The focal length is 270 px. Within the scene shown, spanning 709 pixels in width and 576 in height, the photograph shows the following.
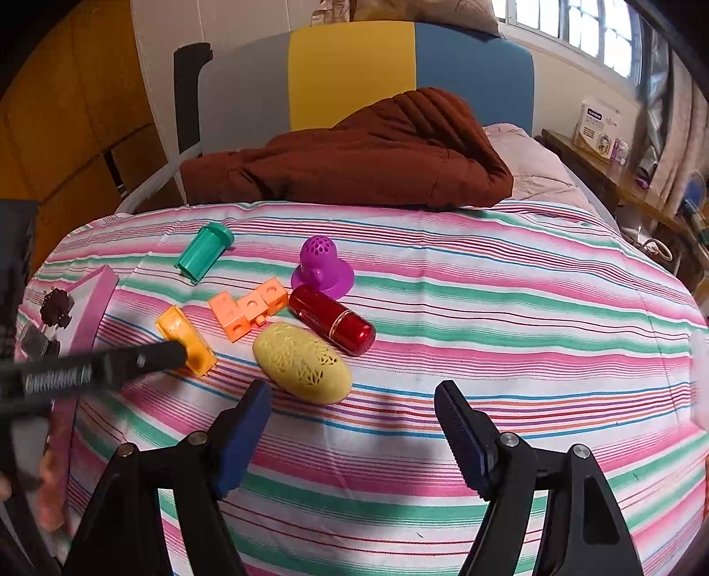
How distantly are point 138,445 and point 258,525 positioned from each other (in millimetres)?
114

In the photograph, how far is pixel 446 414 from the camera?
97mm

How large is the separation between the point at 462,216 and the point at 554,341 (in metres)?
0.181

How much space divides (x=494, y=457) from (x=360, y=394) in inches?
4.68

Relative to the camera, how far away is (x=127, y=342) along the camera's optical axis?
205 mm

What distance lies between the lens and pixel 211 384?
179 mm

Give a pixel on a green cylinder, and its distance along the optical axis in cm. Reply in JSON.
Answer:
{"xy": [204, 253], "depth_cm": 25.0}

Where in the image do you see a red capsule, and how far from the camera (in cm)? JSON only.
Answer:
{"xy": [333, 326], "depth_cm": 18.6}

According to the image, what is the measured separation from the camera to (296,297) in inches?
8.08

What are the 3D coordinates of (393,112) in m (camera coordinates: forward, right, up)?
(0.388, 0.072, 0.351)

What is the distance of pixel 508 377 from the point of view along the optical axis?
6.91 inches

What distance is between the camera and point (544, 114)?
2.234 feet

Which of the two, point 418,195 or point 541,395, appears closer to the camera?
point 541,395

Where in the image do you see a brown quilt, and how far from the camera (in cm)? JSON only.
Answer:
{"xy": [355, 160], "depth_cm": 28.4}

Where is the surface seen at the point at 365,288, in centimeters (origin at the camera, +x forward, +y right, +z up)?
(23.4, 1.1, 1.9)

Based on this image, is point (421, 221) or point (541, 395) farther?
point (421, 221)

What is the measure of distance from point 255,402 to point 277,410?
0.082m

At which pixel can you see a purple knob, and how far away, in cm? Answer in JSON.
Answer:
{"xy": [321, 266], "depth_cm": 21.3}

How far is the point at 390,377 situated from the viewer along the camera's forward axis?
0.183 m

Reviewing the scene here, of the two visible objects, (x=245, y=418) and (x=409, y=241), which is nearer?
(x=245, y=418)

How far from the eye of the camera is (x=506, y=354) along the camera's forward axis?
188 mm
